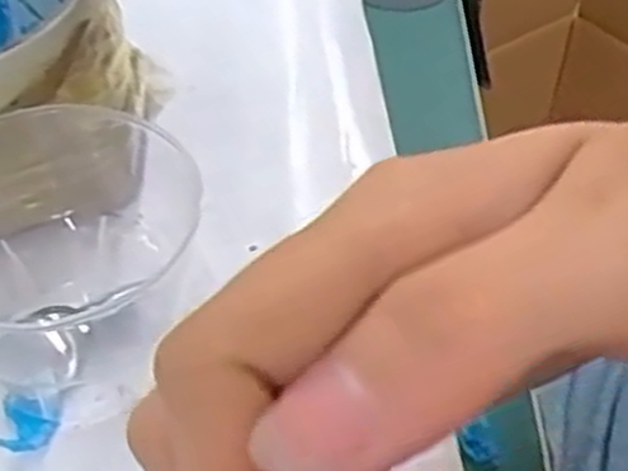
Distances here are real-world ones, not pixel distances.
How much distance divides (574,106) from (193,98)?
91.3 cm

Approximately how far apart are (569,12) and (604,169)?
994mm

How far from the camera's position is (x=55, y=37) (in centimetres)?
22.6

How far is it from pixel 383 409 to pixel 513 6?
3.114ft

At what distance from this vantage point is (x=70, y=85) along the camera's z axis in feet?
0.762

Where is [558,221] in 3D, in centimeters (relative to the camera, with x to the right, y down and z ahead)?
(3.1, -0.2, 12.7)

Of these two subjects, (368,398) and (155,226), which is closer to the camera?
(368,398)

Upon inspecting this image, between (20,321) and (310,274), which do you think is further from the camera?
(20,321)

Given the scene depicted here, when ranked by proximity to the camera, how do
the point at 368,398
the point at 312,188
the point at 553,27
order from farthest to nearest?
the point at 553,27 > the point at 312,188 > the point at 368,398

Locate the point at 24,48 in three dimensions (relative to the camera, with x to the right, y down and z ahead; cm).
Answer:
(-6.6, -4.3, 22.1)

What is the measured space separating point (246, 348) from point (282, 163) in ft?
0.524

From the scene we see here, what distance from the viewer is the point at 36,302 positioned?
24.8cm

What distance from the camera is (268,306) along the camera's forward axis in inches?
4.95

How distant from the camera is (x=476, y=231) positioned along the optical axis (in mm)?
130

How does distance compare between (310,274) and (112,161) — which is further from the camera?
(112,161)

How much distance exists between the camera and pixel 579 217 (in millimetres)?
128

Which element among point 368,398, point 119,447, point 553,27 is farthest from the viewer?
point 553,27

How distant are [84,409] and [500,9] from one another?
0.858 metres

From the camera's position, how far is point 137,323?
9.48 inches

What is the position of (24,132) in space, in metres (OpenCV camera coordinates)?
(-0.068, -0.024, 0.228)

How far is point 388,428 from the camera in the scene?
11.8 centimetres

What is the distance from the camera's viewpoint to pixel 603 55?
3.642ft
